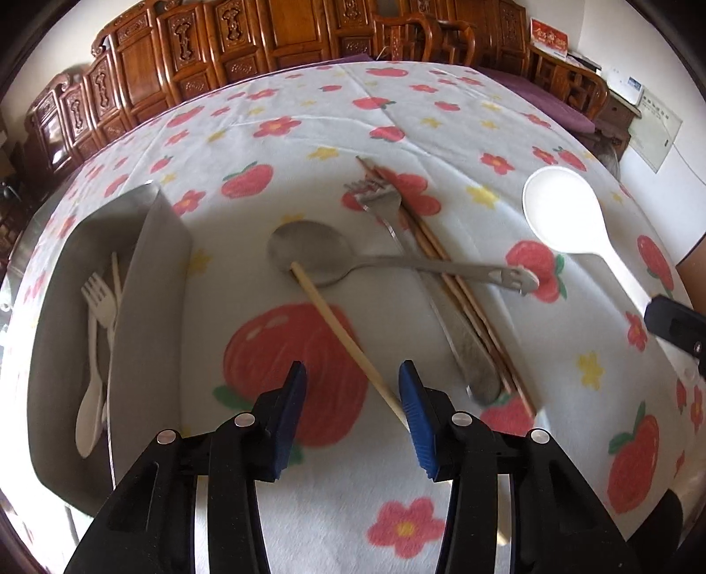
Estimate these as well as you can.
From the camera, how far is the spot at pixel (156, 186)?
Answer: 13.4 centimetres
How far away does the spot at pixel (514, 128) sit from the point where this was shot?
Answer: 25.2 centimetres
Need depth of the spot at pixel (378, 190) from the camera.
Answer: 16.8 centimetres
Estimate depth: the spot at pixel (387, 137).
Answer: 22.8 centimetres
